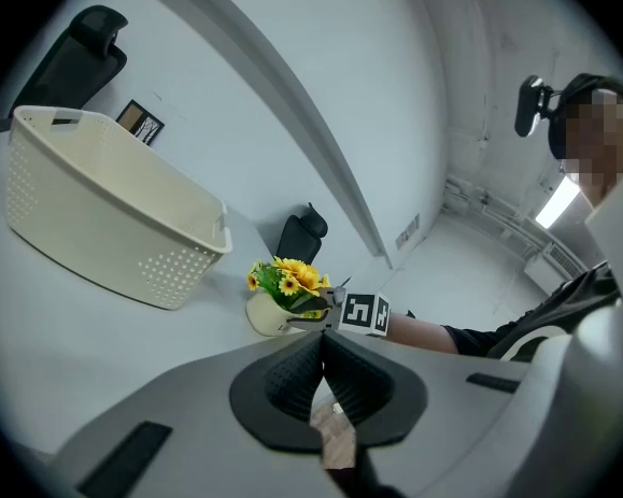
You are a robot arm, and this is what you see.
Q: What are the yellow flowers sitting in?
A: The yellow flowers are in a small cream pot.
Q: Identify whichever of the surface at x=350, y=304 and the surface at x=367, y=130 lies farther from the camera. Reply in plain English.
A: The surface at x=367, y=130, by depth.
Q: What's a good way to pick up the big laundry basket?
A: Lift it by its handle cutouts.
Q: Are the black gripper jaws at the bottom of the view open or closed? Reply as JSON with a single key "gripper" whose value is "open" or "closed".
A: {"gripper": "closed"}
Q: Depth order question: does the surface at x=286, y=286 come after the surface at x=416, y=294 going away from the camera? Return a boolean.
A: false
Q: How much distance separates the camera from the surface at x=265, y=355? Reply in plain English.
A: The surface at x=265, y=355 sits about 2.9 inches away.
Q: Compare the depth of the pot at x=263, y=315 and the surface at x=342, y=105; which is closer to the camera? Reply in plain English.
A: Should be the pot at x=263, y=315.
